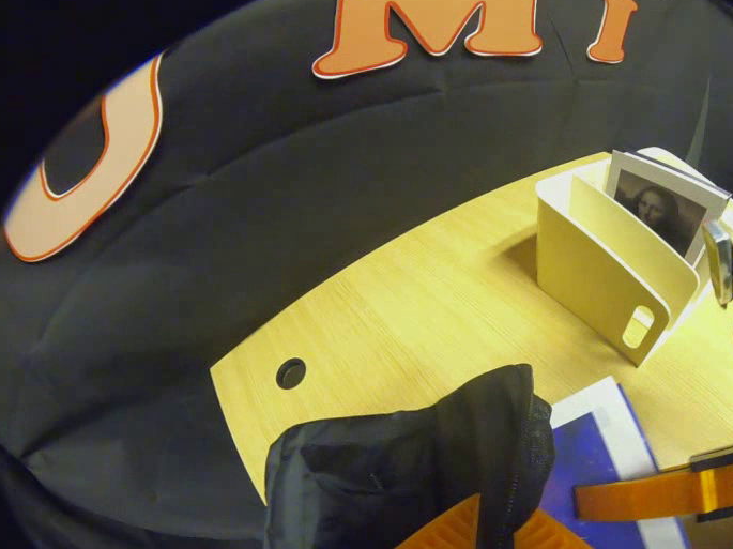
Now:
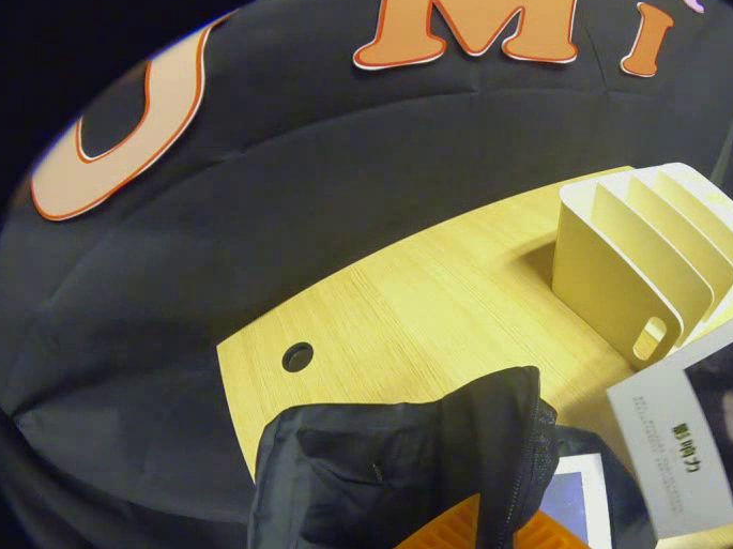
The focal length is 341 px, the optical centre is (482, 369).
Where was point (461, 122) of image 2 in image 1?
[429, 123]
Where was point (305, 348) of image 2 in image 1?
[297, 364]
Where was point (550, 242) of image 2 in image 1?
[531, 236]
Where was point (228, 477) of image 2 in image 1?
[237, 496]
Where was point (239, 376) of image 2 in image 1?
[235, 397]
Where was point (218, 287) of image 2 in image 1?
[204, 310]
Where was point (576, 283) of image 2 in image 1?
[560, 275]
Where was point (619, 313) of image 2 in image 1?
[605, 302]
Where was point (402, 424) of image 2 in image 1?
[400, 432]
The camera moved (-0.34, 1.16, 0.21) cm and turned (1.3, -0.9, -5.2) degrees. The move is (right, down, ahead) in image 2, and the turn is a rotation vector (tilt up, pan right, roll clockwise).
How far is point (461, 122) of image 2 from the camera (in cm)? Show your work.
Match in image 1: (429, 123)
Lens distortion: too large to triangulate
Estimated depth: about 39.1 cm
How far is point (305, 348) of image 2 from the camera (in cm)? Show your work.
Match in image 1: (297, 364)
Lens distortion: too large to triangulate
Estimated depth: about 48.2 cm
